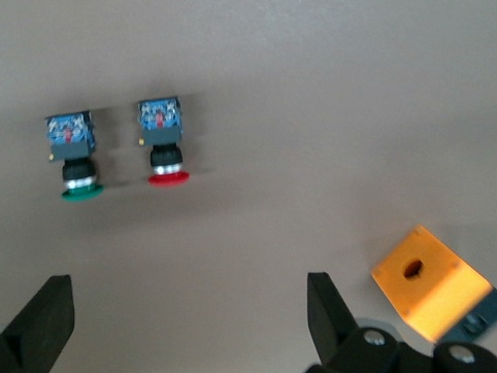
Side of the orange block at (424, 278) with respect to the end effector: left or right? right
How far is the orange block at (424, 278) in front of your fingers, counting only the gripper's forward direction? 17.5 centimeters
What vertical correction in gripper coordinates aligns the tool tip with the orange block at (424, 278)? down: 8.8 centimeters
